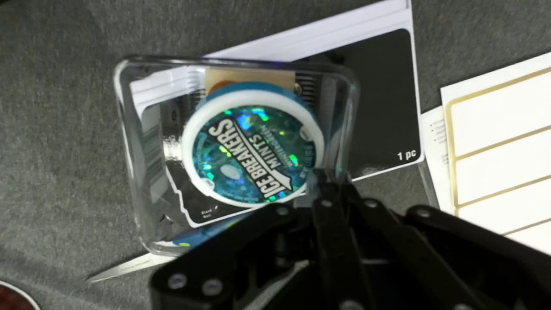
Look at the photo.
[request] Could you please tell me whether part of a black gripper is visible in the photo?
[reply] Yes, part of a black gripper is visible at the bottom of the photo.
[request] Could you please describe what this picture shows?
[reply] A black robotic gripper reaches toward a clear square container with a round Ice Breakers mints tin in it, on a dark grey surface with a black-and-white package and a white sheet with gold lines nearby.
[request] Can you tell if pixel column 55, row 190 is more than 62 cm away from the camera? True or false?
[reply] false
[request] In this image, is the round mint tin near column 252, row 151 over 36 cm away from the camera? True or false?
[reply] false
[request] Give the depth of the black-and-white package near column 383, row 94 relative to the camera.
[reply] 23.8 cm
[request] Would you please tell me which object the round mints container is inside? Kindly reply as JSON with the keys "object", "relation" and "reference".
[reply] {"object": "round mints container", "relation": "in", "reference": "clear square box"}
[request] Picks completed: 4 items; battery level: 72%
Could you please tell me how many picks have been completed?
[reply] 4 items have been picked so far.
